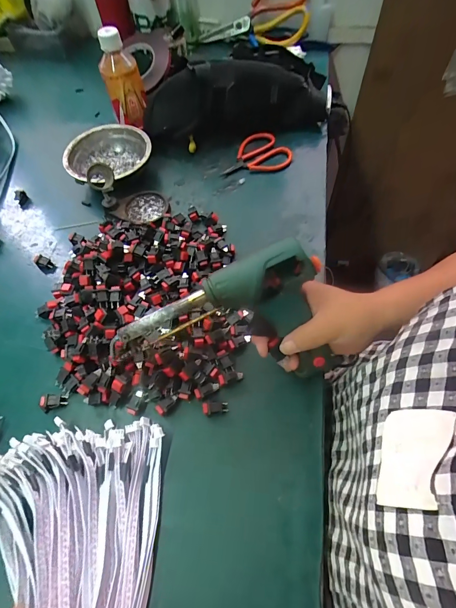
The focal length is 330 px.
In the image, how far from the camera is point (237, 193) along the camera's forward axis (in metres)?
0.465

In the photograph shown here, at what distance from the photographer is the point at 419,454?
0.187 m

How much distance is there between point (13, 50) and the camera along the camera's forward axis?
26.12 inches

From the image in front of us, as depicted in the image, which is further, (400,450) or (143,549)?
(143,549)

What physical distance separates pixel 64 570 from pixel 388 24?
879 mm

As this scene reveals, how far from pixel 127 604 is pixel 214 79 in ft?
1.884

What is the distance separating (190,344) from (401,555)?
234mm

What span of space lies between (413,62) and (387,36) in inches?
3.80

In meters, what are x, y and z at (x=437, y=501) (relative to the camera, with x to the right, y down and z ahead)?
(0.105, 0.099, 0.163)

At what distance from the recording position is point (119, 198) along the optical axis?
0.457 m

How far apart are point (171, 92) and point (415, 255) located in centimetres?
83.7

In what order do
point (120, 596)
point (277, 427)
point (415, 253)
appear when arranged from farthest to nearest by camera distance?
point (415, 253) → point (277, 427) → point (120, 596)

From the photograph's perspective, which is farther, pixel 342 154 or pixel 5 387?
pixel 342 154

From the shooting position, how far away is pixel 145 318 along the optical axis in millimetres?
280

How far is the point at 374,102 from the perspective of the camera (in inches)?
27.09

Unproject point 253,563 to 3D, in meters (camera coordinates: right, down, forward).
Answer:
(0.021, 0.218, 0.274)

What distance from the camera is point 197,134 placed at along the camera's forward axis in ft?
1.626

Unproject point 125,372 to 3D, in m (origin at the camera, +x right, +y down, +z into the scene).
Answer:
(-0.105, 0.070, 0.333)

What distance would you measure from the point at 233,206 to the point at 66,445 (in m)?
0.339

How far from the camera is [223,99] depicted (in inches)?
18.55

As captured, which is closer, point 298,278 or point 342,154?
point 298,278

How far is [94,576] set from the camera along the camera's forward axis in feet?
0.834

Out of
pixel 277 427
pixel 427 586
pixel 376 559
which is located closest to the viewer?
pixel 427 586
